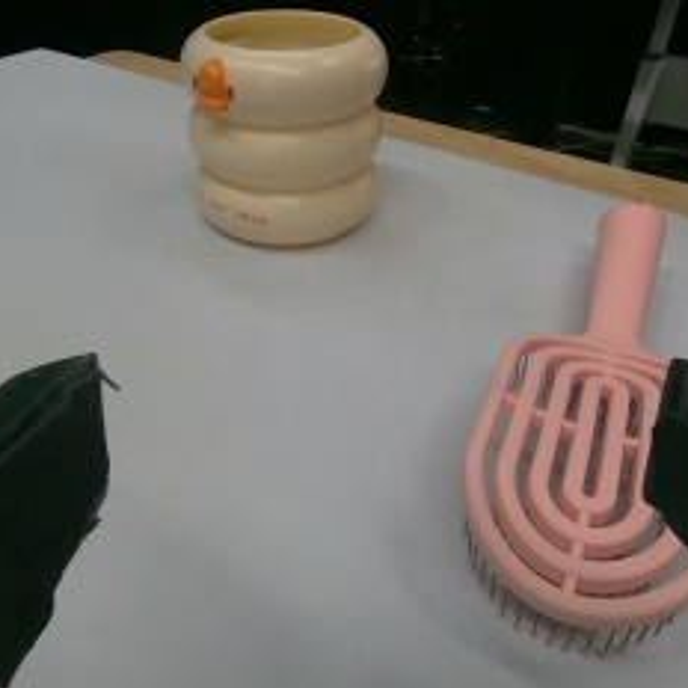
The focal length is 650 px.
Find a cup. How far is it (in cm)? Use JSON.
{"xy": [283, 123], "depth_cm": 29.9}
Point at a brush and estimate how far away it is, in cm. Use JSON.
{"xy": [576, 461], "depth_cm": 19.1}
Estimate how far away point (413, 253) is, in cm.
34.4
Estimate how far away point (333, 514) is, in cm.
21.7
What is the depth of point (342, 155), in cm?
31.8
